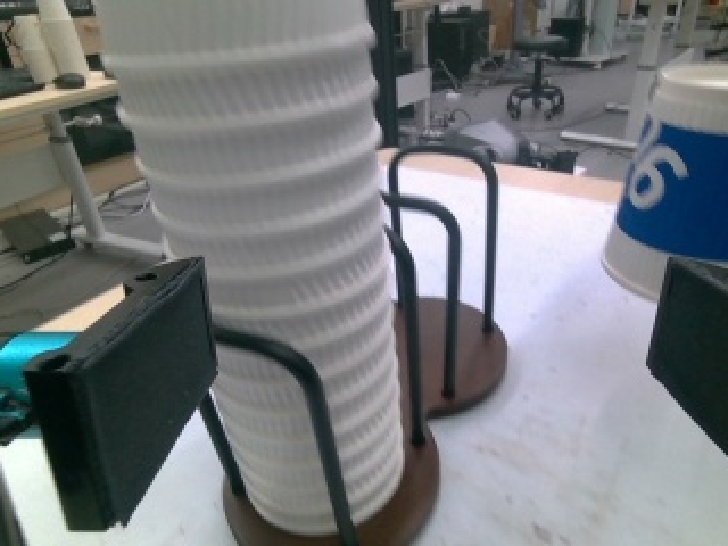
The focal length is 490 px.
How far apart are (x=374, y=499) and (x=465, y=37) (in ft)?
12.600

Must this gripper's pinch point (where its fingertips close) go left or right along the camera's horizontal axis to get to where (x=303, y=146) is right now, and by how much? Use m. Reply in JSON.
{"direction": "left", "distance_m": 0.032}

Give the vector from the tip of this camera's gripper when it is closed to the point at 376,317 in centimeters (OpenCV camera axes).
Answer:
(-1.1, 1.0, 6.5)

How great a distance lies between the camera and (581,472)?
24.1 centimetres

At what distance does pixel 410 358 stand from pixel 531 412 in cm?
10.1

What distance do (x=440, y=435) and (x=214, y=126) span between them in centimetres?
20.7

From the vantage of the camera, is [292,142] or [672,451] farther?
[672,451]

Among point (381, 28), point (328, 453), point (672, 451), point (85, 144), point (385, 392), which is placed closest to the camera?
point (328, 453)

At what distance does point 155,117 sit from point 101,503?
9.7 centimetres

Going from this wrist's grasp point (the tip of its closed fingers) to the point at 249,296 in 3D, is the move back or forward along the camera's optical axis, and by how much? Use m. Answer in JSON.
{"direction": "forward", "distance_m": 0.040}

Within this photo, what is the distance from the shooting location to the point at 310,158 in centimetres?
13.6

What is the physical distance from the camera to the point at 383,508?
22.2cm

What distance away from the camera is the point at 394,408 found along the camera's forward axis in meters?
0.211

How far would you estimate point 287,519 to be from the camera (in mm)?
211

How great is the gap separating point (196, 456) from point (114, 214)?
2.229m

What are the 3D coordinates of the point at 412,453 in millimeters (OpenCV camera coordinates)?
(25, 91, 246)

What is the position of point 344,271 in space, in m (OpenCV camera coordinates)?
(-0.006, 0.000, 0.158)

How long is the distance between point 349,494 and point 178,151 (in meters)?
0.150

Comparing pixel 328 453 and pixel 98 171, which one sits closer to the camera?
pixel 328 453

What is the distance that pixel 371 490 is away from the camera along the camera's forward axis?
212 mm

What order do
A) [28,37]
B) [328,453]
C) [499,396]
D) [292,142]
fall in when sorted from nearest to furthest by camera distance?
[292,142]
[328,453]
[499,396]
[28,37]

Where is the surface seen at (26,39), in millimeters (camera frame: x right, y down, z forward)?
(-946, -654, 1408)

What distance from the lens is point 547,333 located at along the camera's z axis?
13.24 inches

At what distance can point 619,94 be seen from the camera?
3343 mm

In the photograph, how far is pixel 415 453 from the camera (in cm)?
24.6

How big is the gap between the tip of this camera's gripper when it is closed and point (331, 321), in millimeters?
58
